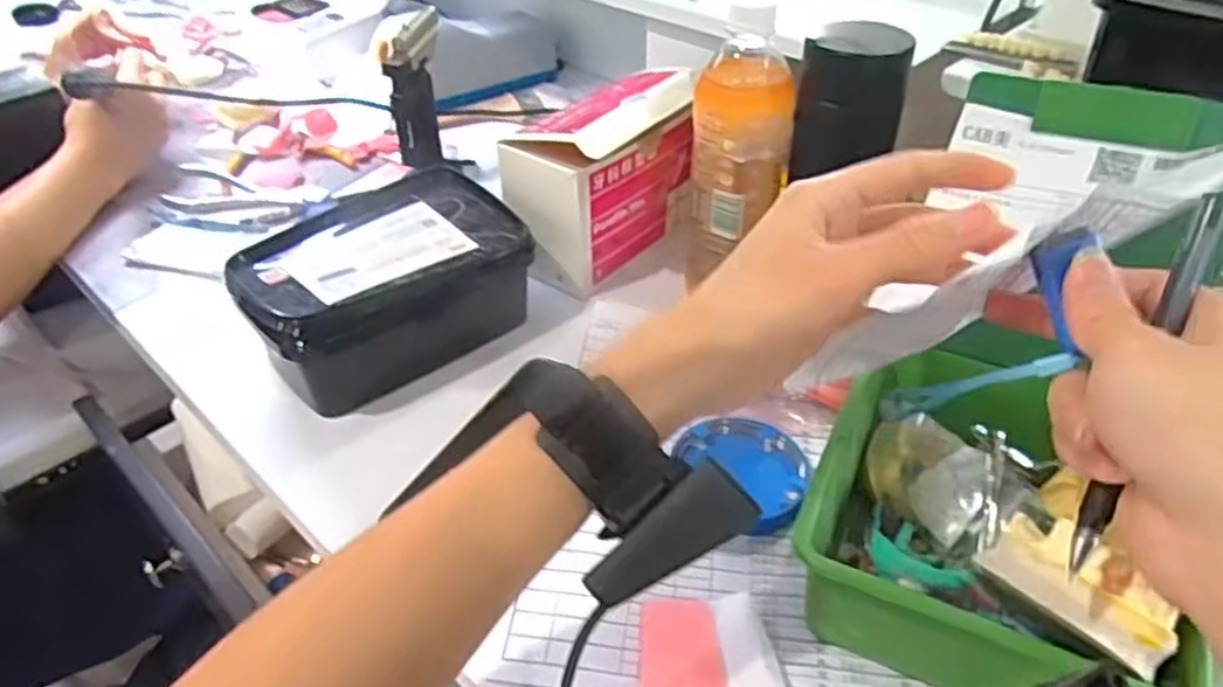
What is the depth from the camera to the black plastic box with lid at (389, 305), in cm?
55.7
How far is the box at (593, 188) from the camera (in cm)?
61.5
